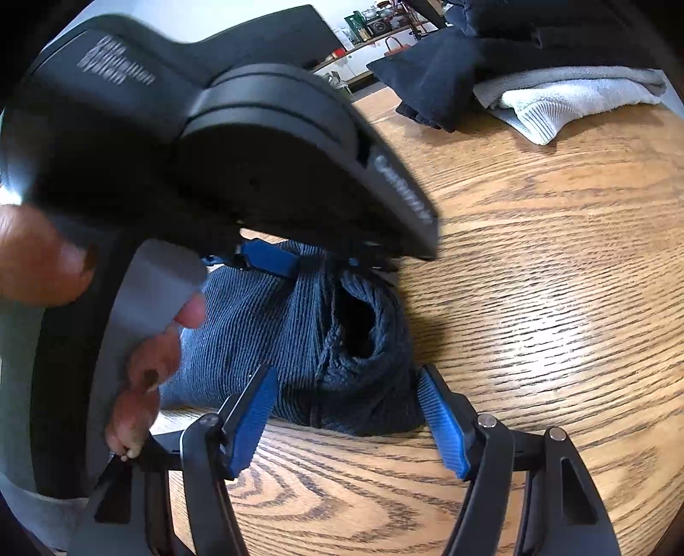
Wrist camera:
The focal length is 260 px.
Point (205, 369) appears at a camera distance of 164 mm.
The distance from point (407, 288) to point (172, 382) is 215 mm.
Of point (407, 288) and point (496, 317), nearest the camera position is point (496, 317).
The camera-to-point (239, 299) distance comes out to 169 mm.
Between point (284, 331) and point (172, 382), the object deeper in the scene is point (172, 382).
